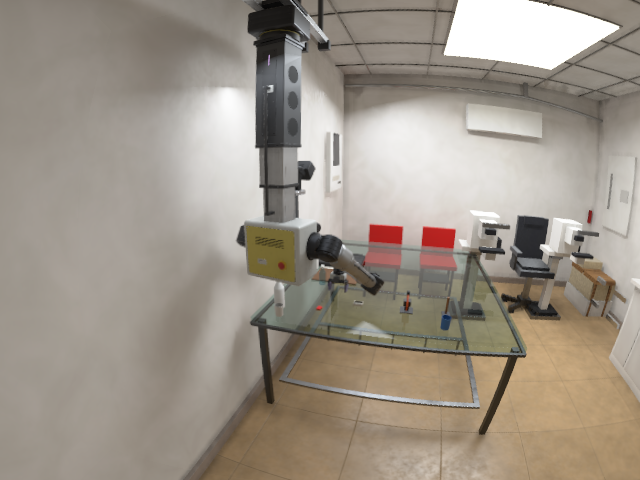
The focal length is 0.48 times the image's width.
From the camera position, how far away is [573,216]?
3.539m

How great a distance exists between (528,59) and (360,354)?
11.394ft

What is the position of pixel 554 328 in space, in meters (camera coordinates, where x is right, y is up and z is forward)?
(2.715, -1.025, 2.760)

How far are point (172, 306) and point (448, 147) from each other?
154.71 inches

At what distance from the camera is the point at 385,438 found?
67.68 inches

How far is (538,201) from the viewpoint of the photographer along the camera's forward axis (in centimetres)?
368.0

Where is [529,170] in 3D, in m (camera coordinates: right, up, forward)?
(2.975, 0.987, 3.619)

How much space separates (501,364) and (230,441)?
2352mm

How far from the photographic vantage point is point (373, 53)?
304.7 cm

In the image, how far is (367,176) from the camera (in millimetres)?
4352

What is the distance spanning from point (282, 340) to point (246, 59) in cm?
224.3

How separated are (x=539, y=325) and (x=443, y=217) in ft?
6.611

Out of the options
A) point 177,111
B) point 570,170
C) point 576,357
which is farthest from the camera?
point 570,170

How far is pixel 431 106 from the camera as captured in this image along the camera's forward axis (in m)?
3.823

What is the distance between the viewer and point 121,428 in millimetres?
923

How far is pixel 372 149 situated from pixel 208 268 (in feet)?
10.890

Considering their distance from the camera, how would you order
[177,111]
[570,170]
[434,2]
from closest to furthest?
[177,111] → [434,2] → [570,170]

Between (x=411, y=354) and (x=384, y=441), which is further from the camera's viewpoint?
(x=411, y=354)

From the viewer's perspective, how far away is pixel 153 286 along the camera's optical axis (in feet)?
3.816

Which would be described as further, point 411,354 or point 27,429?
point 411,354

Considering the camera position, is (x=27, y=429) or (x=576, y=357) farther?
(x=576, y=357)

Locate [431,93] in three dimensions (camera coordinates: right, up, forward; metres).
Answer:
(1.547, 2.033, 3.772)

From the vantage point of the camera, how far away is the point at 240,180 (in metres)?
1.786
